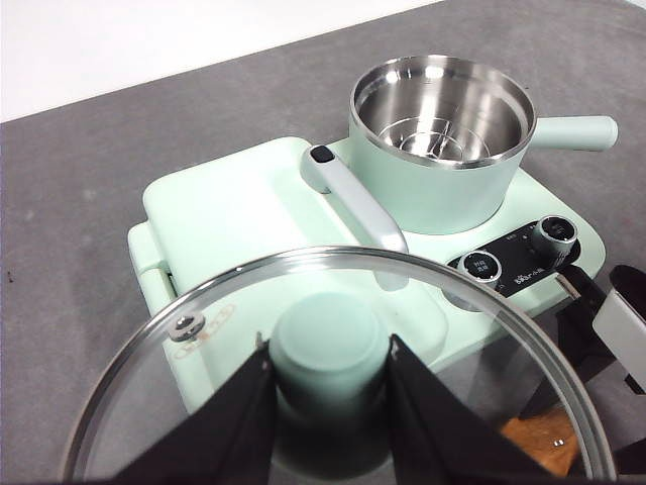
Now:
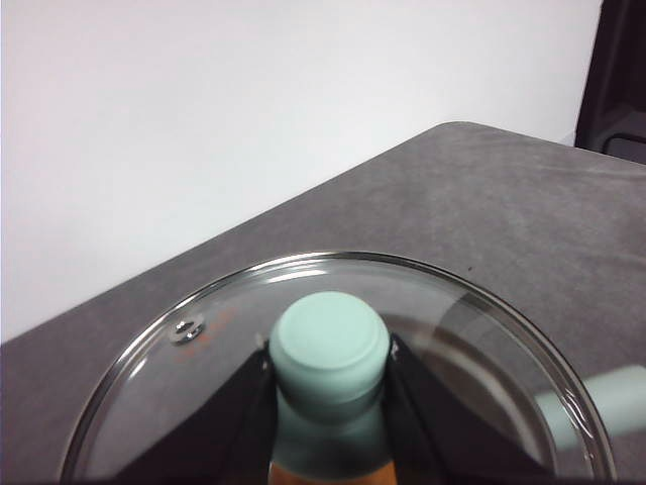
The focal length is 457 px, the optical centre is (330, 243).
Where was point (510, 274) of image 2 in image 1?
[556, 96]
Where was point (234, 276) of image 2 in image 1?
moved
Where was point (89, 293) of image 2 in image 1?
[237, 53]
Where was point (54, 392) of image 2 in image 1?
[220, 108]
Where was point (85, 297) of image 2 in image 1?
[233, 56]
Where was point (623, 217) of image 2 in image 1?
out of view
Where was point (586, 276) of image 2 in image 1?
[615, 108]
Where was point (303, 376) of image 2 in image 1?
moved
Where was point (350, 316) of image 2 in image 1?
moved
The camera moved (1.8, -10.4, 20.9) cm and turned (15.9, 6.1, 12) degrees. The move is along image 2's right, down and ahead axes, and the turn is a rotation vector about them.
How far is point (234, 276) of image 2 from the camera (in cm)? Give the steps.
Same point in image 1: it moved, so can't triangulate
Depth ≈ 19.4 cm
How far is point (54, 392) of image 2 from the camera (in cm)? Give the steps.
Same point in image 1: (220, 108)
Lens distortion: small
With the camera's turn undone = (220, 108) rotated by (-15.9, -6.1, -12) degrees = (159, 266)
Shift in y = 266 - 392 = -126 px
Pixels from centre = 266 - 243 = 23 px
Depth = (focal length * move down - pixels from centre * move ahead) / shift = (457 * (-10.4) - 23 * 20.9) / (-126) = (-4752.8 - 480.7) / (-126) = -5233.5 / (-126) = 41.5 cm
